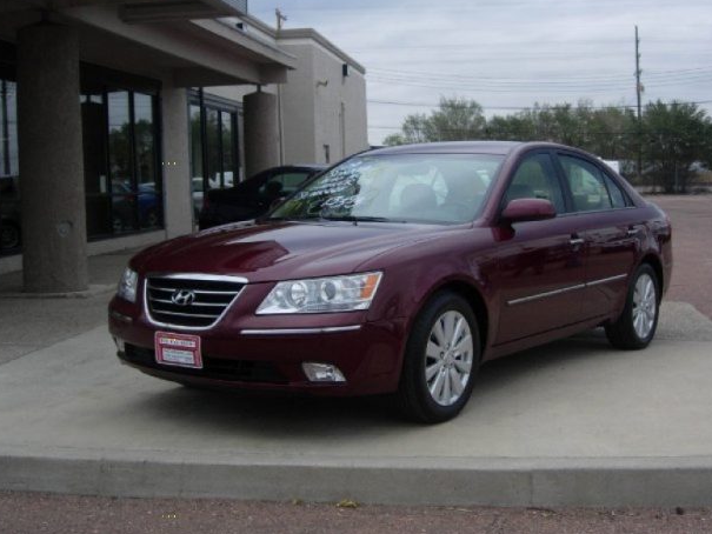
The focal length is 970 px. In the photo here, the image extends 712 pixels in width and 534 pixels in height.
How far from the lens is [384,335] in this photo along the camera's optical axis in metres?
4.74

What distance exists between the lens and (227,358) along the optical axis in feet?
15.6

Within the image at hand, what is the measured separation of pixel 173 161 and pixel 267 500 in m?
16.1

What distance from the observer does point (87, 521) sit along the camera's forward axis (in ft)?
14.0

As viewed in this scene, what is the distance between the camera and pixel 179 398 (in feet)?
19.3

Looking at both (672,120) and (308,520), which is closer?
(308,520)

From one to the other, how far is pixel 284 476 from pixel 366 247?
126 cm

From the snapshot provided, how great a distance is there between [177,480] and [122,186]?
535 inches

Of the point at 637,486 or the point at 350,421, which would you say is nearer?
the point at 637,486

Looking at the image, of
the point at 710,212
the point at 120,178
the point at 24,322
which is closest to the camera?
the point at 24,322

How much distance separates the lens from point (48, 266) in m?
10.6

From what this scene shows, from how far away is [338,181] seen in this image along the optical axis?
255 inches

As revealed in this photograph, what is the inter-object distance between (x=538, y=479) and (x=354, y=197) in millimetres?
2430

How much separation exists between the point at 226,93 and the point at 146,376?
18.9 metres

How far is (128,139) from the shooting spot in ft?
58.3

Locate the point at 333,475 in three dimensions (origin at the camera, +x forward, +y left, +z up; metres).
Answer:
(4.45, 0.10, -0.96)

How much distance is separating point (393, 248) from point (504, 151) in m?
1.60

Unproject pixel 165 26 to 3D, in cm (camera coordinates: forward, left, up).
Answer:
(1464, 284, 358)

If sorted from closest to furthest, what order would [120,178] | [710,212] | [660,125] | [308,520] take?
1. [308,520]
2. [120,178]
3. [710,212]
4. [660,125]

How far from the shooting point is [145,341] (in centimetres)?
510

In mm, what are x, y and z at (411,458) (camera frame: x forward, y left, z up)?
(4567, -261, -904)

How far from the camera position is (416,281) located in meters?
4.90

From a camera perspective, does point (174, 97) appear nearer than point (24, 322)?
No
